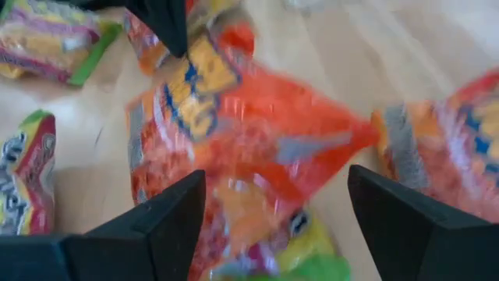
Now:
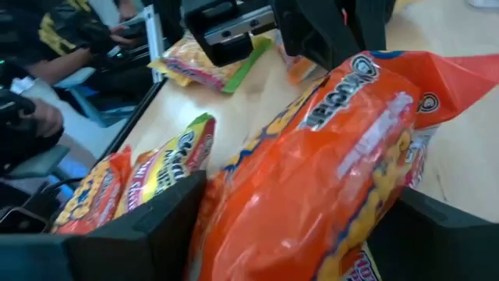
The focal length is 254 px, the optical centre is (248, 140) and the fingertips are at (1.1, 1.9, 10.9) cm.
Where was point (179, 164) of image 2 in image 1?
[6, 173]
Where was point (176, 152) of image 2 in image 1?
[2, 159]
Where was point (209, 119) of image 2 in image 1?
[45, 116]
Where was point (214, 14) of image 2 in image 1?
out of view
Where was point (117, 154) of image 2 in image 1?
out of view
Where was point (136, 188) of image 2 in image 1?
out of view
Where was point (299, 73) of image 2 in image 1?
[152, 62]
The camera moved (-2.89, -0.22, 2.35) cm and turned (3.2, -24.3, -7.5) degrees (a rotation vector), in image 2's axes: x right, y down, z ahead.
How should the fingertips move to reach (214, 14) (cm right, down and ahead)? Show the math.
Same point in image 1: out of view, so can't triangulate
Depth by eye ≈ 16.8 cm
Right of the camera = (x − centre x) × depth ÷ focal length = (214 − 248) × 16.8 ÷ 254 = -2.2 cm
Down from the camera = (y − centre y) × depth ÷ focal length = (14 − 140) × 16.8 ÷ 254 = -8.3 cm
From the fingertips = (right, down, depth) − fingertips = (-2.2, -8.3, 16.8) − (1.1, 1.9, 10.9) = (-3.3, -10.2, 5.9) cm
If I closed now, would that point be between the fingertips? no
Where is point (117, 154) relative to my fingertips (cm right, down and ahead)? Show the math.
Same point in image 1: out of view, so can't triangulate
Depth by eye ≈ 25.3 cm
Right of the camera ≈ -13.2 cm
Down from the camera ≈ 1.4 cm
From the fingertips = (right, down, depth) − fingertips = (-13.2, 1.4, 25.3) − (1.1, 1.9, 10.9) = (-14.3, -0.5, 14.4) cm
If I closed now, would that point be between the fingertips? no
